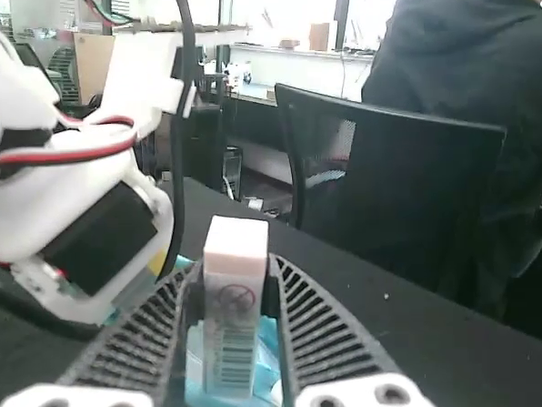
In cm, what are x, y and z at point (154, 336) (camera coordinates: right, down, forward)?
(-2.5, 2.9, 9.0)

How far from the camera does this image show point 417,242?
709 mm

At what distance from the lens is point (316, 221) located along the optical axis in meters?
0.838

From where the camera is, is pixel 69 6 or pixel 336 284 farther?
pixel 69 6

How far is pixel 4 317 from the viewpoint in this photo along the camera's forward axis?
35.9cm

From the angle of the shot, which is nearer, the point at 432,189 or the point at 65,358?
the point at 65,358

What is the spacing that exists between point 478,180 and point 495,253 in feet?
0.516

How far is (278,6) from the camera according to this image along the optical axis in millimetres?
2624

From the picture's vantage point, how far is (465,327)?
0.400m

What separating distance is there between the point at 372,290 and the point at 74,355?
28.8 cm

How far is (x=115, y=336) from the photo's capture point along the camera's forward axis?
0.090 m

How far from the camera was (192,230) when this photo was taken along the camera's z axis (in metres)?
0.526

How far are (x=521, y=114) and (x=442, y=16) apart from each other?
202mm

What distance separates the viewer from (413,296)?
0.437 meters

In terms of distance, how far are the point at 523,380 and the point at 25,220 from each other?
1.261ft

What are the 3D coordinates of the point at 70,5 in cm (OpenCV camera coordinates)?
(-113.7, -112.5, 230.2)

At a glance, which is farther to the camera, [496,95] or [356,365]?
[496,95]
